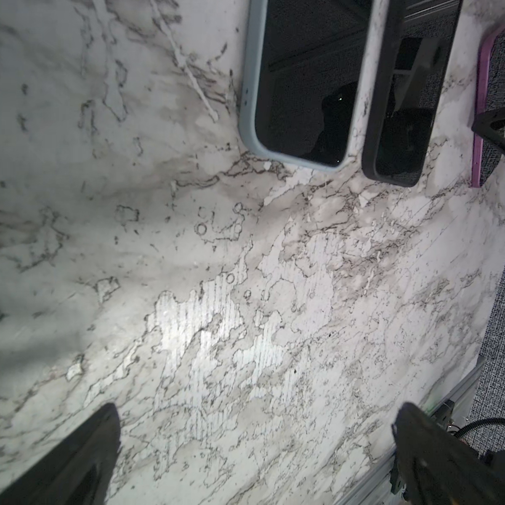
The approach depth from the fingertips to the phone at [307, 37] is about 100 millimetres.
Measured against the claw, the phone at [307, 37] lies right.
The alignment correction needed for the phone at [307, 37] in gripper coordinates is 27 millimetres to the right and 115 millimetres up.
